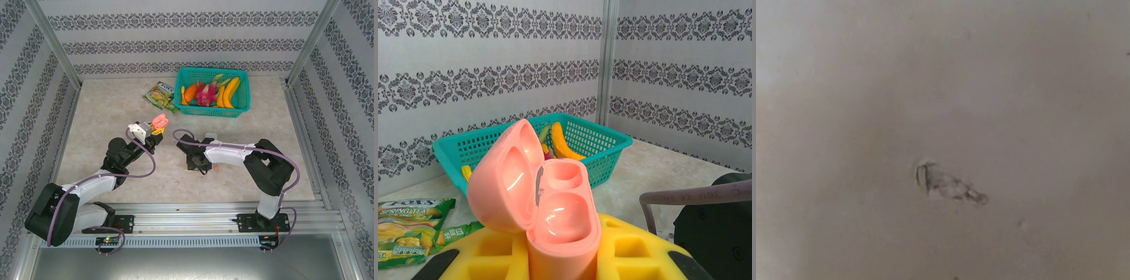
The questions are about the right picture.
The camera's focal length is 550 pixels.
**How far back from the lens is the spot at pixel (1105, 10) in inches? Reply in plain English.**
Somewhere near 3.1 inches.

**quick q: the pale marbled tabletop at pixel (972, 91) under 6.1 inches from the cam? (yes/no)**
yes

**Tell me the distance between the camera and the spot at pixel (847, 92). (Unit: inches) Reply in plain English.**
Roughly 3.3 inches.

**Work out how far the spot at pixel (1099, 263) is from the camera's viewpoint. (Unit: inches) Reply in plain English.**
3.3 inches or so.

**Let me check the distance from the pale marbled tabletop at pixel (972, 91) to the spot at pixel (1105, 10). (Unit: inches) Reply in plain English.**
About 0.9 inches, straight-line.

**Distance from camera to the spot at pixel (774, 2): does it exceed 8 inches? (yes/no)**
no

